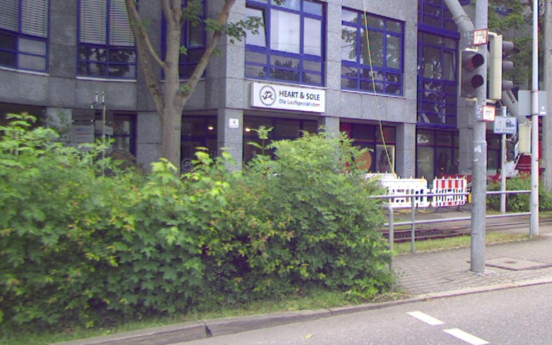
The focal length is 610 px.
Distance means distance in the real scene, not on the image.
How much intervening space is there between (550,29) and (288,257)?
18.7 meters

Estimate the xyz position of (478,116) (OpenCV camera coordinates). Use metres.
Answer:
(2.69, -0.71, 7.77)

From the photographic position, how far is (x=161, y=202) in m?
5.69

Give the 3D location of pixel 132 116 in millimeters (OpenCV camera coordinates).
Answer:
(-4983, -1939, 22659)

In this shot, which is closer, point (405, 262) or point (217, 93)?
point (405, 262)

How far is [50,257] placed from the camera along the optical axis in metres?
5.42

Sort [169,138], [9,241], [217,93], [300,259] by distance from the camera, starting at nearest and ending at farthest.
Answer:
[9,241]
[300,259]
[169,138]
[217,93]

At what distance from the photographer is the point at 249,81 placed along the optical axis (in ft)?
61.4

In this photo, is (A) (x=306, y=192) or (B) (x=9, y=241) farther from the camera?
(A) (x=306, y=192)

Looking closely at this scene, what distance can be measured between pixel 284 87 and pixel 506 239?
985cm

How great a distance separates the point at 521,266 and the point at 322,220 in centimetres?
364

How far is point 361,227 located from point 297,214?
31.0 inches

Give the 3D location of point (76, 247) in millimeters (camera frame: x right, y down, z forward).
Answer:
(-1646, 603, 5460)

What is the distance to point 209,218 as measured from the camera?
5.88 metres

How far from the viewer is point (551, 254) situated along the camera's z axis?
9.47 m

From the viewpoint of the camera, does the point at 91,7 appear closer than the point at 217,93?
No

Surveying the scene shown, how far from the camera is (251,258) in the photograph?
20.2 ft

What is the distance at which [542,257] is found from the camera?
9.22m

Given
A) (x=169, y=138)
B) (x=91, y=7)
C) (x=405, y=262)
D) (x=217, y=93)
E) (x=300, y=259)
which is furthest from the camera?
(x=91, y=7)

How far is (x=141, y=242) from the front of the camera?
560 cm

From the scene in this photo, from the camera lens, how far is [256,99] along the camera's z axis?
18688 millimetres

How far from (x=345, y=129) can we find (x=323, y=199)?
1786cm

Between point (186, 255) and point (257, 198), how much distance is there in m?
0.91
